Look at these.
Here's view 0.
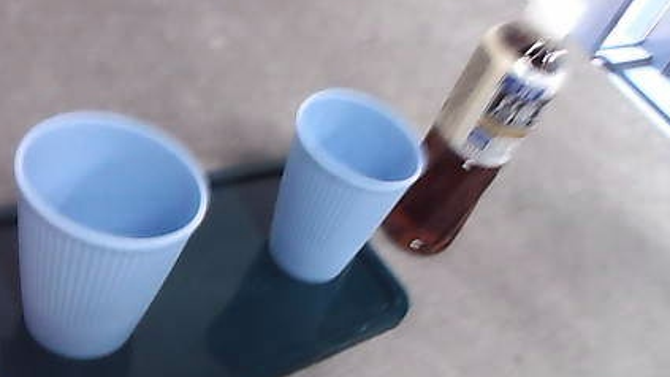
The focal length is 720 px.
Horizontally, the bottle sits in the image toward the right.
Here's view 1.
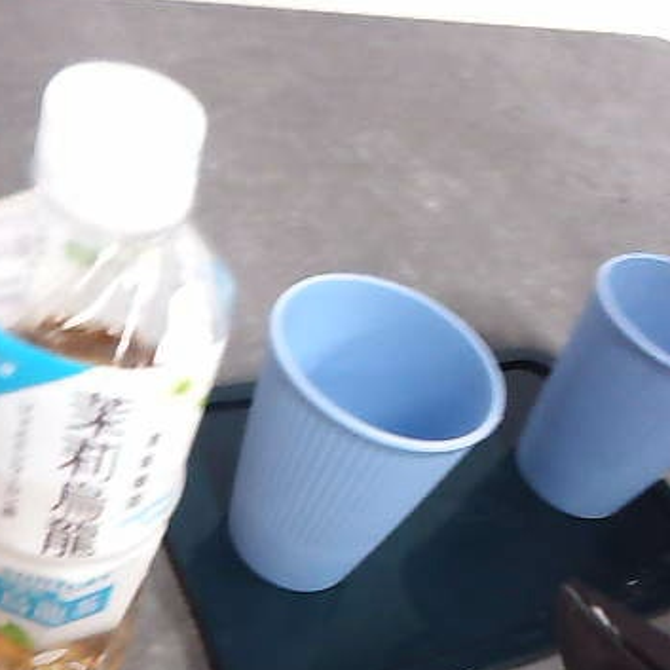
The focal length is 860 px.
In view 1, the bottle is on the left.
